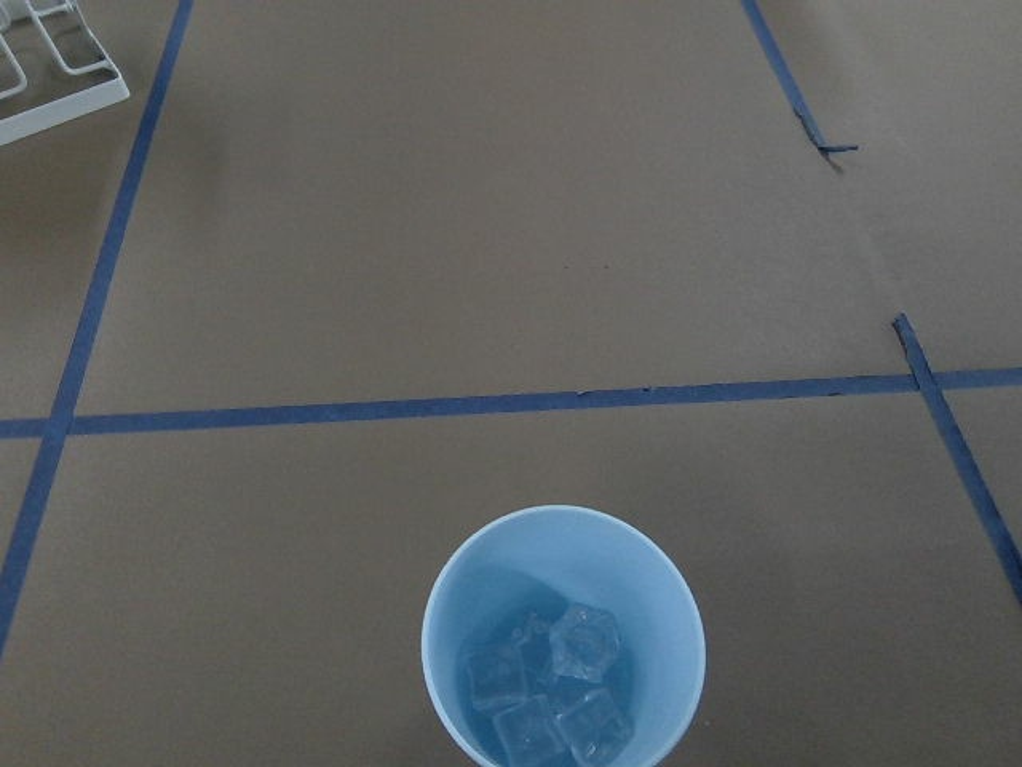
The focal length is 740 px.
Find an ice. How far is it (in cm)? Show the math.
Pixel: (583, 638)
Endpoints: (550, 635), (619, 651)
Span in the image = √((619 - 550)² + (651 - 635)²) = 71 px
Real span ≈ 2.5 cm
Depth = focal length · real span / span in the image = 740 · 2.5 / 71 = 26.1 cm
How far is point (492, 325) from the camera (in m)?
0.366
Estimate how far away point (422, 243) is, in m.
0.394
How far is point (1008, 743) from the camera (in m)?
0.267
